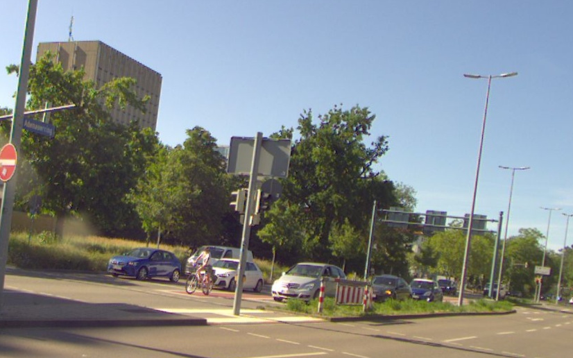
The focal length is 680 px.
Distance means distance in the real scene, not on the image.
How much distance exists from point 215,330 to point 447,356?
4.82m

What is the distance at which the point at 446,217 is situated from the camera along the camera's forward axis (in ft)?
214

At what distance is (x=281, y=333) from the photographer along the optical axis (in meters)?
15.0

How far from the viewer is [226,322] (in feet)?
50.6

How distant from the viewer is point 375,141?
265 ft

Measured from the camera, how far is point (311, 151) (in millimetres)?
80123

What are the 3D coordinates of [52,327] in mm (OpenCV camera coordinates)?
(-3810, 2337, 10636)

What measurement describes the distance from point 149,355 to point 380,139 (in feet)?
237

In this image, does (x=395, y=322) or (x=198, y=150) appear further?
(x=198, y=150)

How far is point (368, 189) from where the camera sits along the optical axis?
256ft

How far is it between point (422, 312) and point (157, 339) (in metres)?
18.4

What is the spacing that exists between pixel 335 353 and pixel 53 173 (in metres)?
30.5

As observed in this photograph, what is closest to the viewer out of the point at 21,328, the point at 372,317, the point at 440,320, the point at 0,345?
the point at 0,345

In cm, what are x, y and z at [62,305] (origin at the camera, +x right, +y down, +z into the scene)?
(-464, 252, 1355)

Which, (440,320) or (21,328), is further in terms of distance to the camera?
(440,320)

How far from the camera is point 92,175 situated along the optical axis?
38.3m

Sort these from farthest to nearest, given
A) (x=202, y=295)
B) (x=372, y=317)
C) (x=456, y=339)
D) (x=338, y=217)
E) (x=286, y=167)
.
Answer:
(x=338, y=217)
(x=202, y=295)
(x=372, y=317)
(x=456, y=339)
(x=286, y=167)

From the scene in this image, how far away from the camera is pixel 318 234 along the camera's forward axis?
78268 millimetres

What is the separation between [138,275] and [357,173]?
49514 mm

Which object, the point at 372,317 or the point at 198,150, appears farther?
the point at 198,150

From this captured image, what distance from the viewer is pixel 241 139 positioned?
18.3m

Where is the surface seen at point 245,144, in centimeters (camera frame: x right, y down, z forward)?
(-111, -85, 1826)

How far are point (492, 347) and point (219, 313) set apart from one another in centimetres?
688
